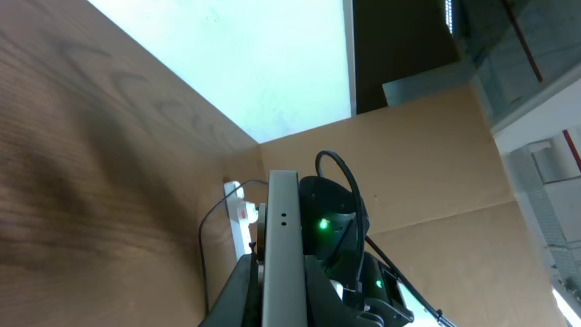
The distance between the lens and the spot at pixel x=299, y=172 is 121 centimetres.
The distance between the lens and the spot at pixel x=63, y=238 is 32 centimetres.
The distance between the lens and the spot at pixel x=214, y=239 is 66 centimetres.
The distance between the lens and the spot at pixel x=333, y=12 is 59 centimetres.
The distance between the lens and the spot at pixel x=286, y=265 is 8 centimetres.
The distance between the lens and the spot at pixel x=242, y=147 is 104 centimetres.
